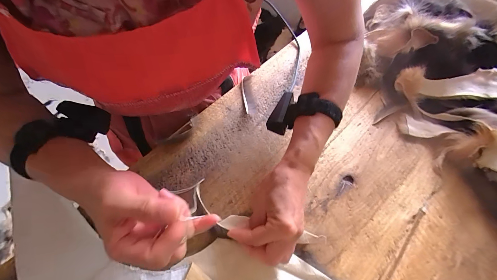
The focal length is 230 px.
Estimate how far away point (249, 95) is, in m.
0.449
